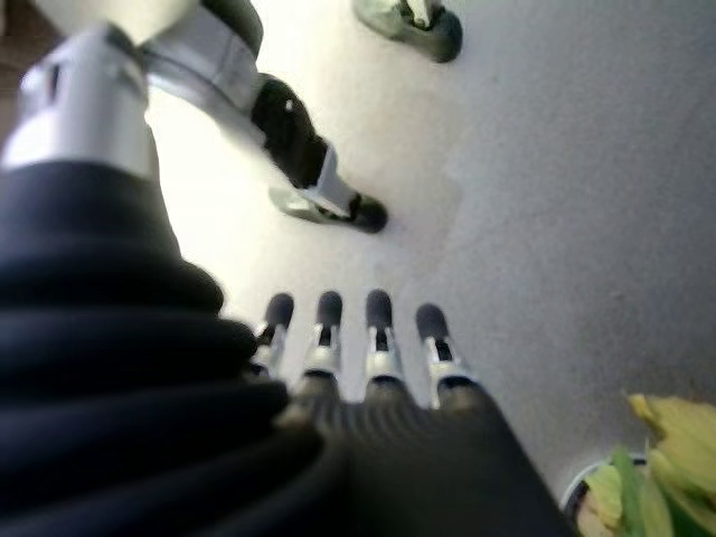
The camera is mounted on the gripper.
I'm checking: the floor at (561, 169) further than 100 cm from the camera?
nope
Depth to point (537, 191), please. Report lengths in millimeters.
about 512 mm
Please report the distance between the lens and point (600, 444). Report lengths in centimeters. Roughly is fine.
about 50 cm
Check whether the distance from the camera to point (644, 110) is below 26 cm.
nope
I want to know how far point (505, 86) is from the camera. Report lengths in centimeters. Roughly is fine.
about 51 cm
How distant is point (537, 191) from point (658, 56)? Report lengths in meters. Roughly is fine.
about 0.27 m
